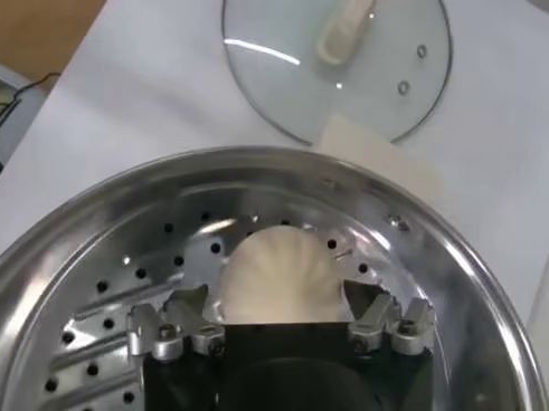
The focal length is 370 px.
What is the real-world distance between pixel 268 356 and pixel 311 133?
31.1 cm

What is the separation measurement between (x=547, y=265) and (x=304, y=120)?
34.7 cm

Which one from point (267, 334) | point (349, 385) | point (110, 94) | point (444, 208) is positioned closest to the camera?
point (349, 385)

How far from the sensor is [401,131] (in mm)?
440

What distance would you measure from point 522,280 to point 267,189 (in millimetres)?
372

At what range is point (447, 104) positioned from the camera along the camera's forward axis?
0.46 m

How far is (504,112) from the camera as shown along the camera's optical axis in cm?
47.5

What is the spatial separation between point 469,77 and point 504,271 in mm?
246

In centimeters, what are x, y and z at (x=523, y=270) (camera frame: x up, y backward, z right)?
(-7.9, -44.7, 30.2)

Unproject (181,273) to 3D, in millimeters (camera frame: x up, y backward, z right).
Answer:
(-47, -255, -65)

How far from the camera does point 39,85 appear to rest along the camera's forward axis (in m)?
0.92

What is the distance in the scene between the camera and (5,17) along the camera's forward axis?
3.127ft

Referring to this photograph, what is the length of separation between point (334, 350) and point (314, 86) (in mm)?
341

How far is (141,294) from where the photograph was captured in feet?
0.81

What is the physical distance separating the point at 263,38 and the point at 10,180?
1.003ft

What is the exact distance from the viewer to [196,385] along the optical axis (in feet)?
0.43

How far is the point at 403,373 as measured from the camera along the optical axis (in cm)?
13.9

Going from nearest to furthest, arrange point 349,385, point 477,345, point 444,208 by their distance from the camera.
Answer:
1. point 349,385
2. point 477,345
3. point 444,208

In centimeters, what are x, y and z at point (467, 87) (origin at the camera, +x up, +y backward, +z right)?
(14.9, -47.0, 24.5)

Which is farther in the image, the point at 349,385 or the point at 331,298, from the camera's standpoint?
the point at 331,298

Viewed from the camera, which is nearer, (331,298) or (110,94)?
(331,298)

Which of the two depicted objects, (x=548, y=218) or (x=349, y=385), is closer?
(x=349, y=385)

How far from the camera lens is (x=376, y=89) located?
0.44 meters
